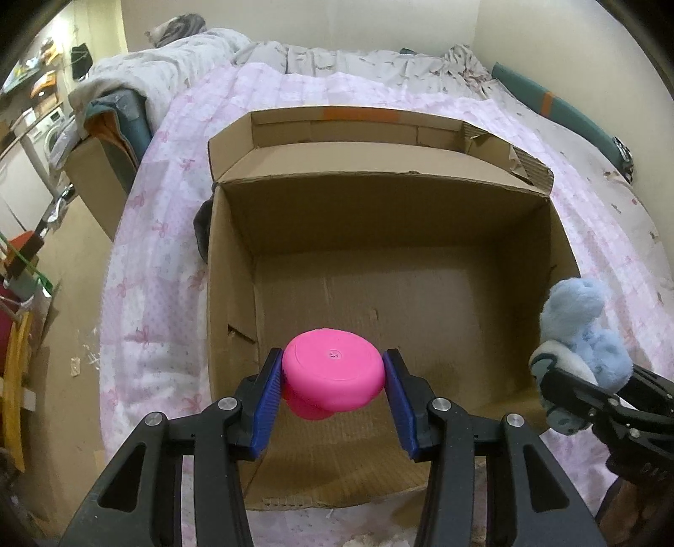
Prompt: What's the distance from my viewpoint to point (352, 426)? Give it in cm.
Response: 18.9 centimeters

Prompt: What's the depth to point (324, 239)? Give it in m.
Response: 0.215 meters

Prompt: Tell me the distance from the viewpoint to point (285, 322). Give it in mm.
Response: 214 millimeters

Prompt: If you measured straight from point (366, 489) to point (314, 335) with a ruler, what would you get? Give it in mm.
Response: 86 millimeters

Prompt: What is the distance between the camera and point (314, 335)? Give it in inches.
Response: 4.5 inches

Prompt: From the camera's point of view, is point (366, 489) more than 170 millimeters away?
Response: no

